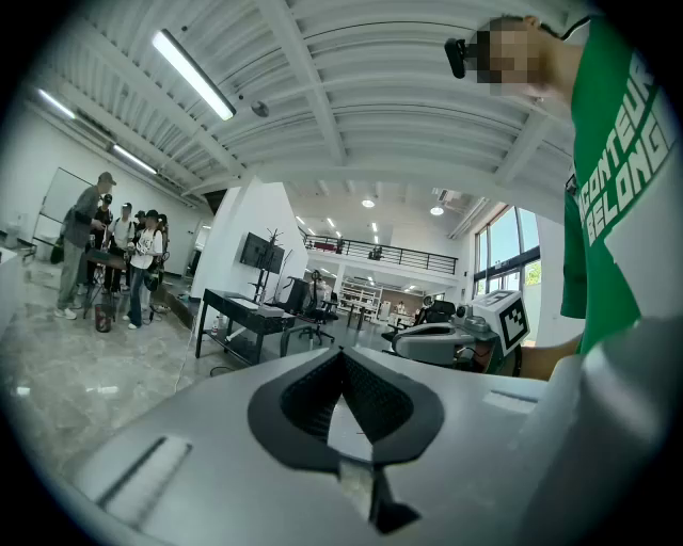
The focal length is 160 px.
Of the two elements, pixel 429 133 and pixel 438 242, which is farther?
pixel 438 242

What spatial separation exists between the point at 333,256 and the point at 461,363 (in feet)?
24.00

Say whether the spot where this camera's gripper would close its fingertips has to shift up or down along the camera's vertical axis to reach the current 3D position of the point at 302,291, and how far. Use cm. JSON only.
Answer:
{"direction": "down", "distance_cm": 58.7}

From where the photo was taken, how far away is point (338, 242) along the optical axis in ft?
24.28

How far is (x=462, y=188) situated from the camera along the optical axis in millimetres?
1427

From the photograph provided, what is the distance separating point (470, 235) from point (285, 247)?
6910 mm

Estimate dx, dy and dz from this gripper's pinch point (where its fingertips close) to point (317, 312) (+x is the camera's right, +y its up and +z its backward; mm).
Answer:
(-382, -683, -2515)

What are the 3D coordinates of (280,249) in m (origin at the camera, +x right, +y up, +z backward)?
(-1.533, 0.519, -3.978)

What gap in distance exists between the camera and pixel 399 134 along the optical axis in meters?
1.32

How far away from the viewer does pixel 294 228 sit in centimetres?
474.9

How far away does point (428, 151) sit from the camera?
140.4 centimetres

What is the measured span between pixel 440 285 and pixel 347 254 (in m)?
4.45

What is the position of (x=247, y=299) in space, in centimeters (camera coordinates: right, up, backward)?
(-111.7, -36.3, -176.8)

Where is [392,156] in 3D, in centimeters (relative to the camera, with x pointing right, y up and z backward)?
(60.6, 131.0, -159.1)

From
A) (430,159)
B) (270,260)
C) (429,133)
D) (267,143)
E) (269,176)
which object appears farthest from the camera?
(270,260)

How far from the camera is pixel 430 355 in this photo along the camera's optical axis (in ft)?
0.56

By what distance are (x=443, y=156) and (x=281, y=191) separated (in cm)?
374.3

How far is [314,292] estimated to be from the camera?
2.70 m

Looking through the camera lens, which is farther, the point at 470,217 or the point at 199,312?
the point at 470,217

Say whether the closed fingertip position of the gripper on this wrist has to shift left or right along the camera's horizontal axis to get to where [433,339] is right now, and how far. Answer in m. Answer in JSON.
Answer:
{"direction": "right", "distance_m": 0.107}

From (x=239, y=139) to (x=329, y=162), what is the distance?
1360 mm

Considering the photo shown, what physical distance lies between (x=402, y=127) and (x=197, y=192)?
4421 millimetres

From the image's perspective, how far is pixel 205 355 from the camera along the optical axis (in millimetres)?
1502

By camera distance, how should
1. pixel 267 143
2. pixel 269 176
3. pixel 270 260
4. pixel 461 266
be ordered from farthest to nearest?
pixel 461 266
pixel 270 260
pixel 269 176
pixel 267 143

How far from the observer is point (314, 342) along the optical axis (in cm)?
249.0

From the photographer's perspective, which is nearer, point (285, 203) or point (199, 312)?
point (199, 312)

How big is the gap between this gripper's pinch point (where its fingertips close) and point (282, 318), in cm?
148.2
